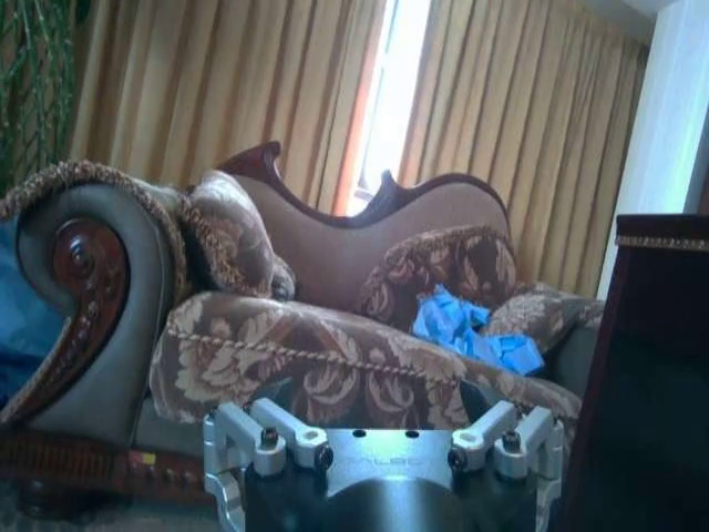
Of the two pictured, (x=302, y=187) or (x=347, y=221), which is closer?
(x=347, y=221)

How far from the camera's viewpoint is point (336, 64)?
2.360 meters

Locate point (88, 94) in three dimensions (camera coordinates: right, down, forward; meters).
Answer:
(-1.572, -0.750, 2.046)

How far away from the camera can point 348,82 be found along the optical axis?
2.366 m

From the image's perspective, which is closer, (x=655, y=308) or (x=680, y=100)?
(x=655, y=308)

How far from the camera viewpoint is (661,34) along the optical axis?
2368mm

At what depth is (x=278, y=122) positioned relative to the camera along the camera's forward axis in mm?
2316

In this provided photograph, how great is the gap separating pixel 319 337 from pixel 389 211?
44.60 inches

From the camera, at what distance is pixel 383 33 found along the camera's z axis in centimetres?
259.0

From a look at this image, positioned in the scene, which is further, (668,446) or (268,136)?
(268,136)

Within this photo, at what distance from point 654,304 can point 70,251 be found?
1159 mm

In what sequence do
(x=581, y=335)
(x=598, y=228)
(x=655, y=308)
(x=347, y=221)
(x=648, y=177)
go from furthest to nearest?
(x=598, y=228) > (x=648, y=177) > (x=347, y=221) > (x=581, y=335) > (x=655, y=308)

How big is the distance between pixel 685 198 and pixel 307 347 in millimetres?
2408

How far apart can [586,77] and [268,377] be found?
313.8cm

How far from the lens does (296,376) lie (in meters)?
0.849

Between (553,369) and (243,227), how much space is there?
114.7 centimetres

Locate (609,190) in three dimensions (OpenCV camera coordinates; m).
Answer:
(2.064, -0.489, 2.965)

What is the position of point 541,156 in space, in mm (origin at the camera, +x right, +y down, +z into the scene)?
(1413, -658, 2810)

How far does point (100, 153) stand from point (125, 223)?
5.599 ft

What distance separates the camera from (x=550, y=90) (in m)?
2.779

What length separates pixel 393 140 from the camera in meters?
2.660

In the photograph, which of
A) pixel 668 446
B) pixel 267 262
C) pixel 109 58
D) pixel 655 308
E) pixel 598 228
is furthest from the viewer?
pixel 598 228

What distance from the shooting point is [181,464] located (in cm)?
86.1
